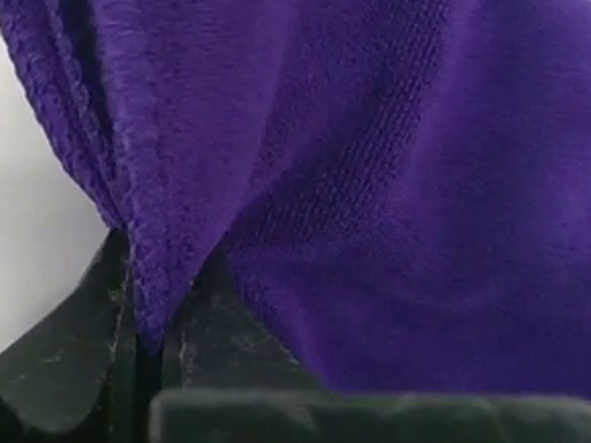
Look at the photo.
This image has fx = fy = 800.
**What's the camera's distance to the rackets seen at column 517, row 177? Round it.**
I'd need a view that shows the rackets, and this one doesn't.

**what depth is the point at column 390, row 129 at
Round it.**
6 inches

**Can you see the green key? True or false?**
False

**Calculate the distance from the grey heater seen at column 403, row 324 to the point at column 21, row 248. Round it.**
I don't see the grey heater anywhere in the frame.

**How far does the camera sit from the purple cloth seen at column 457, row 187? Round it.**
6 inches

